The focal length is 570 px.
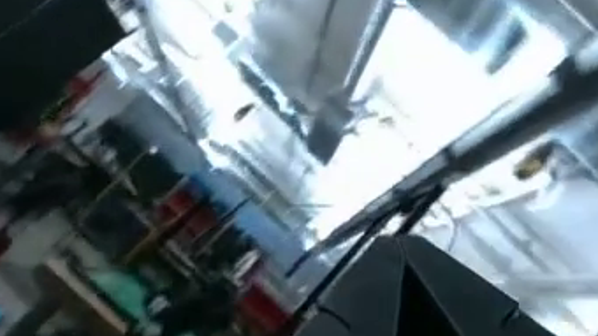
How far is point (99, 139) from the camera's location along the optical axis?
5.398 m

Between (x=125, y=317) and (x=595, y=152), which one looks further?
(x=595, y=152)

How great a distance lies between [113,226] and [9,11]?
8.558 ft

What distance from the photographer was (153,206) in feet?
17.276

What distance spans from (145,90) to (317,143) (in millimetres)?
1792

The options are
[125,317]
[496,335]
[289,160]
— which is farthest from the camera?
[289,160]

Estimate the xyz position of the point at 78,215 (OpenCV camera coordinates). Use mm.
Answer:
(-1929, 417, 5214)

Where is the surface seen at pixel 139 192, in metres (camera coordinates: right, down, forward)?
(-1.419, 0.220, 5.290)

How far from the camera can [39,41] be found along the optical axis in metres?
3.126

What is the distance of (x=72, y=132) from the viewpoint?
5.388 metres

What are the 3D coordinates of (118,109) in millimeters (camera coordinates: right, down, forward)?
(-1665, -544, 5485)

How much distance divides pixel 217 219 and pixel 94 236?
107.4cm

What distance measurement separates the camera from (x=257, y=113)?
5.196 m

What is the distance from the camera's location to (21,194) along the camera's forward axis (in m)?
5.201

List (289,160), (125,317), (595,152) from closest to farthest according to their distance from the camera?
1. (125,317)
2. (595,152)
3. (289,160)

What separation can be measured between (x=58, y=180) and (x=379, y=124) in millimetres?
2940

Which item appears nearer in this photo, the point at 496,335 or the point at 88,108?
the point at 496,335

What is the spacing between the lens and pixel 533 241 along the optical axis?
11.514ft

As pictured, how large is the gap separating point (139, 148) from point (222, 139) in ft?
2.524

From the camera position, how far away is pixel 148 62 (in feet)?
17.624

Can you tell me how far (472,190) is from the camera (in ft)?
12.242

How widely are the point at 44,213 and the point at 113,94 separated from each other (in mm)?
1238
